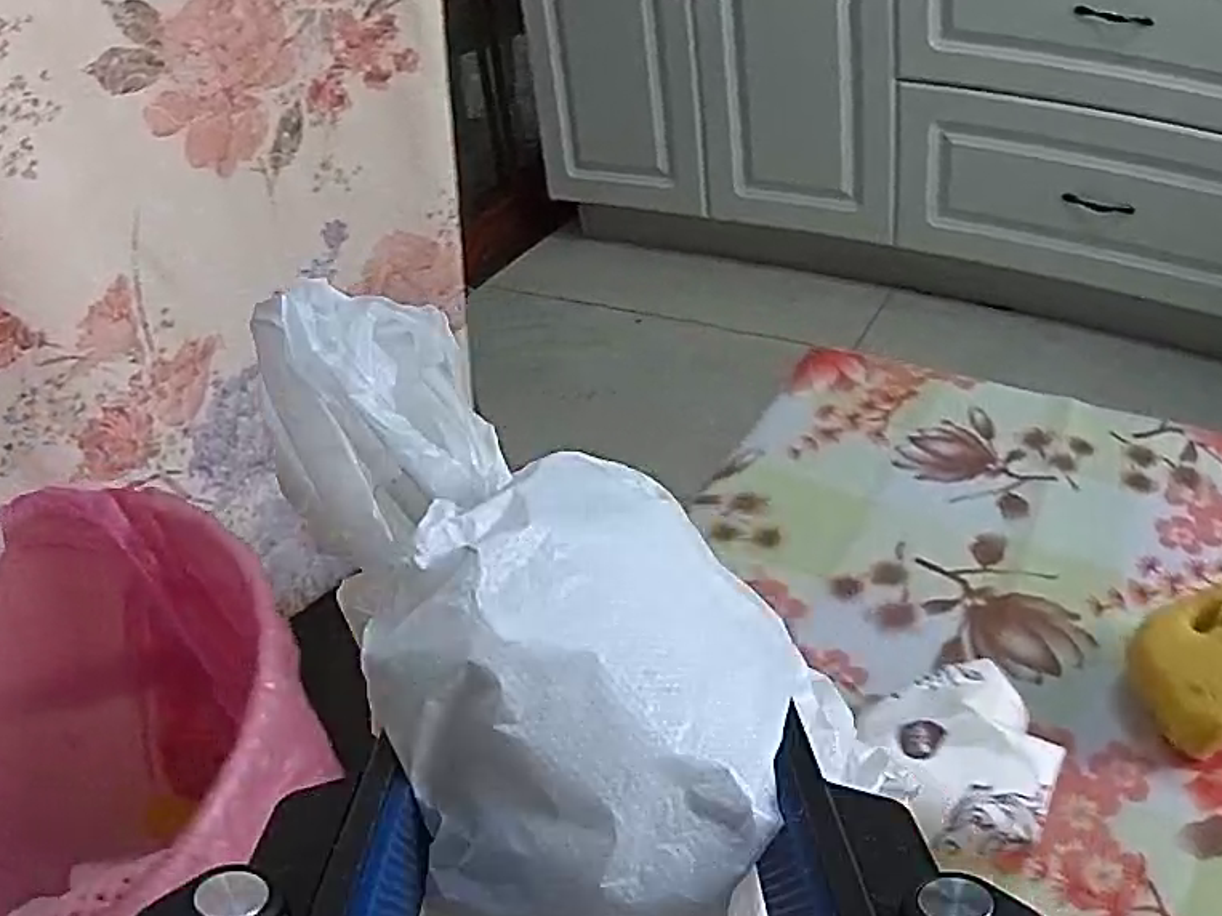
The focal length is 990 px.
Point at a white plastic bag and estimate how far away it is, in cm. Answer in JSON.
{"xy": [578, 689], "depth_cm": 9.9}
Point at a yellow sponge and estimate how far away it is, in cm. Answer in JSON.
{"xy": [1219, 660], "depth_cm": 29.0}
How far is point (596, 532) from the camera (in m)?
0.113
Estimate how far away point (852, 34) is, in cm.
153.2
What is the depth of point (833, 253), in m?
1.832
